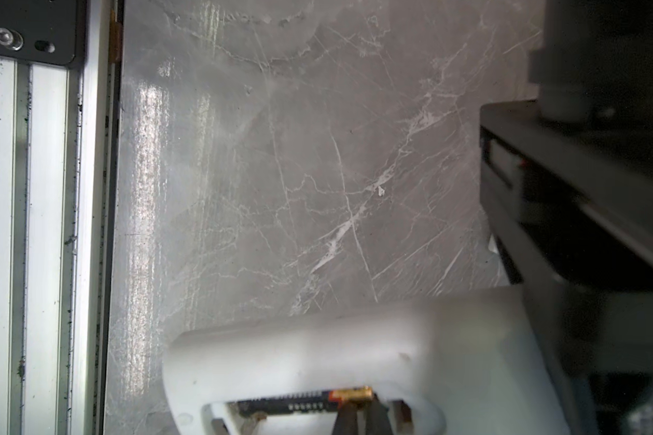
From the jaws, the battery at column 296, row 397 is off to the left as seen in the photo.
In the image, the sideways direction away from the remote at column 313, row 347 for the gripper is right.
